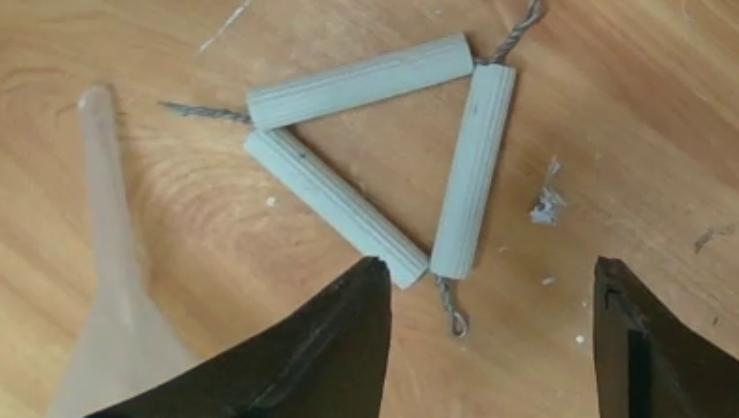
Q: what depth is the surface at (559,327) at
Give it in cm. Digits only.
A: 21.1
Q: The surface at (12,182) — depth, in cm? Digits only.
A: 22.8
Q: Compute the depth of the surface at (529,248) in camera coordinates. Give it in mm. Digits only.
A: 209
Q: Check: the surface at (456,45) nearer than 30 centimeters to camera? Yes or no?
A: yes
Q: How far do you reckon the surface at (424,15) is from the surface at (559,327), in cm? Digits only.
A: 8.9
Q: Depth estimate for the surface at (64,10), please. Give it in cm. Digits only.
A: 21.8
